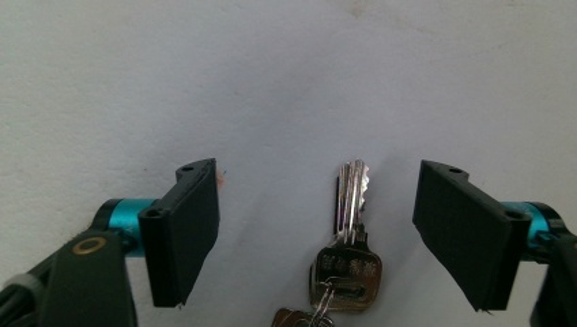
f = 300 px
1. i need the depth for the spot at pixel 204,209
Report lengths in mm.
Roughly 85 mm from the viewpoint.
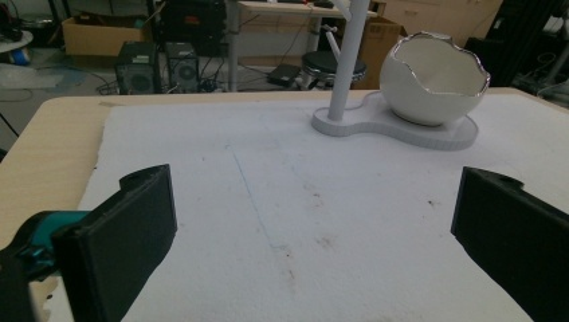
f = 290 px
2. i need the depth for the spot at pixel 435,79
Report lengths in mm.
Roughly 435 mm from the viewpoint.
